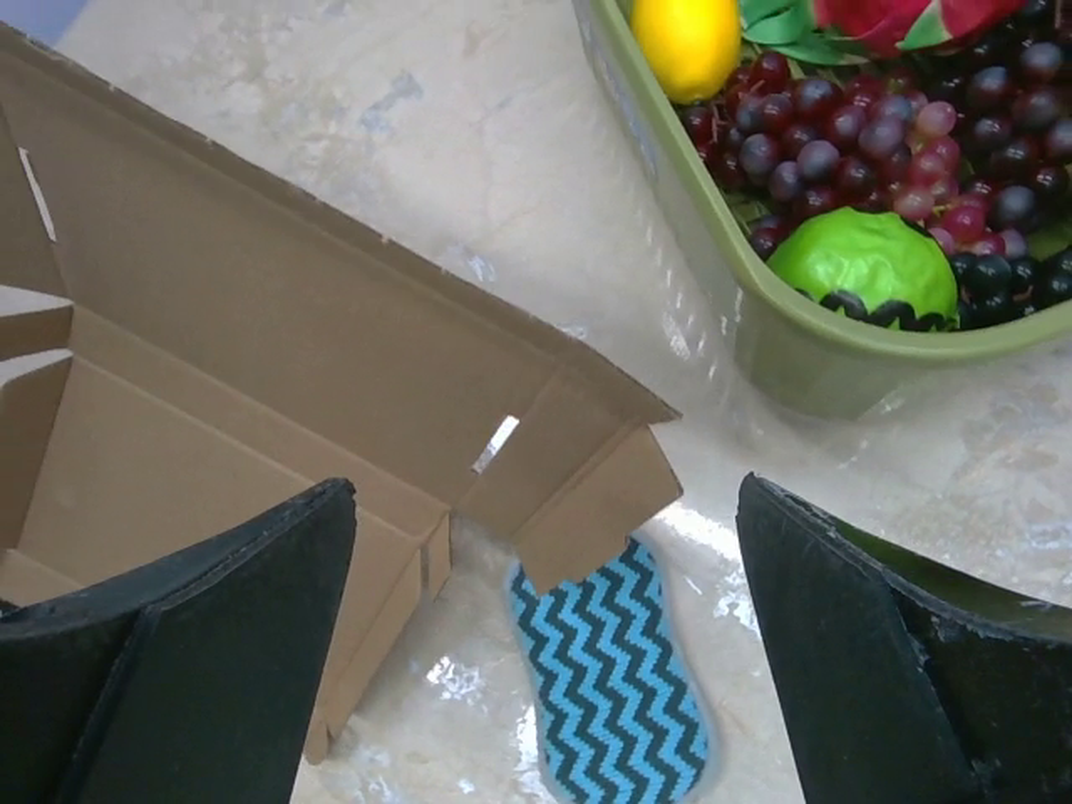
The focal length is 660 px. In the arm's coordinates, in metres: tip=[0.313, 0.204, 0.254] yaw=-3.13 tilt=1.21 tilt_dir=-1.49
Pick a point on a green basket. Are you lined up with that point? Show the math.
Green basket: pixel (824, 364)
Where the gripper would land, going straight down: (601, 551)
Offset right in the picture ≈ 0.092 m
Offset up in the picture ≈ 0.073 m
Picture right, in the arm's axes = (cos(yaw), sin(yaw)) = (cos(-3.13), sin(-3.13)) = (-1.000, -0.012)
Picture up, in the arm's axes = (-sin(yaw), cos(yaw)) = (0.012, -1.000)
Move = offset right × picture right + offset up × picture up = 0.092 × (-1.000, -0.012) + 0.073 × (0.012, -1.000) = (-0.091, -0.074) m
Goal = tip + move = (0.313, 0.204) + (-0.091, -0.074) = (0.222, 0.130) m
Length of the move = √((-0.091)² + (-0.074)²) = 0.117 m
Lined up (within 0.02 m)? 0.117 ≥ 0.02, so no
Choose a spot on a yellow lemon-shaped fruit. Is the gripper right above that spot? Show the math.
Yellow lemon-shaped fruit: pixel (687, 37)
Where the gripper would land, going straight down: (601, 551)
Offset right in the picture ≈ 0.052 m
Offset up in the picture ≈ 0.290 m
Picture right, in the arm's axes = (cos(yaw), sin(yaw)) = (cos(-3.13), sin(-3.13)) = (-1.000, -0.012)
Picture up, in the arm's axes = (-sin(yaw), cos(yaw)) = (0.012, -1.000)
Move = offset right × picture right + offset up × picture up = 0.052 × (-1.000, -0.012) + 0.290 × (0.012, -1.000) = (-0.049, -0.291) m
Goal = tip + move = (0.313, 0.204) + (-0.049, -0.291) = (0.264, -0.087) m
Length of the move = √((-0.049)² + (-0.291)²) = 0.295 m
Lined up (within 0.02 m)? 0.295 ≥ 0.02, so no
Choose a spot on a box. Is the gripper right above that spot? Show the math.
Box: pixel (221, 347)
Where the gripper would land, going straight down: (601, 551)
Offset right in the picture ≈ -0.158 m
Offset up in the picture ≈ 0.085 m
Picture right, in the arm's axes = (cos(yaw), sin(yaw)) = (cos(-3.13), sin(-3.13)) = (-1.000, -0.012)
Picture up, in the arm's axes = (-sin(yaw), cos(yaw)) = (0.012, -1.000)
Move = offset right × picture right + offset up × picture up = -0.158 × (-1.000, -0.012) + 0.085 × (0.012, -1.000) = (0.159, -0.083) m
Goal = tip + move = (0.313, 0.204) + (0.159, -0.083) = (0.472, 0.121) m
Length of the move = √(0.159² + (-0.083)²) = 0.179 m
Lined up (within 0.02 m)? 0.179 ≥ 0.02, so no
